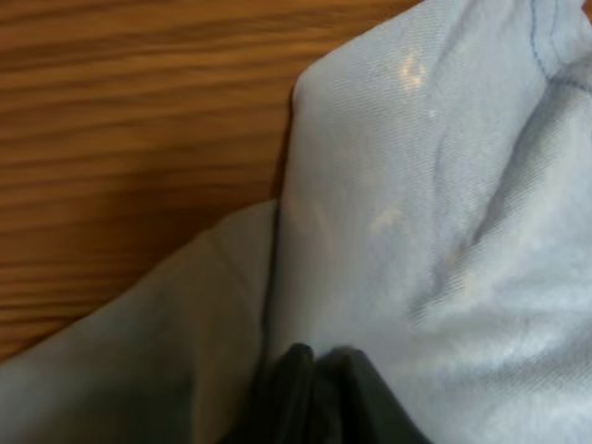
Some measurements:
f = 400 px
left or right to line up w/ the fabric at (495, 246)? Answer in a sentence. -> Relative to my fingers, the fabric at (495, 246) is on my right.
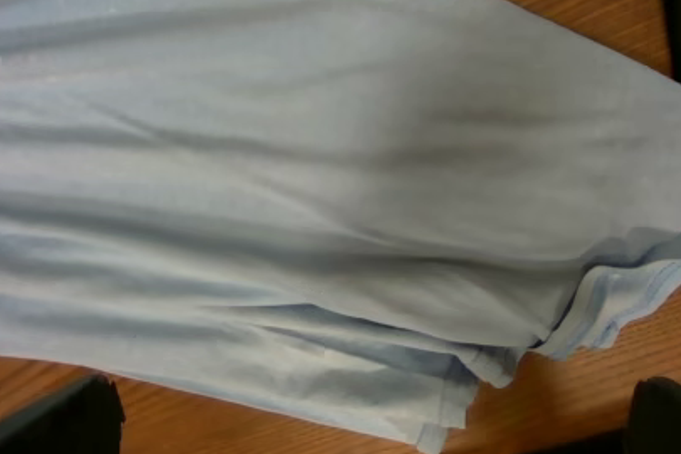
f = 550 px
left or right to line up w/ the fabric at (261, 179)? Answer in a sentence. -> Relative to my fingers, the fabric at (261, 179) is on my left.
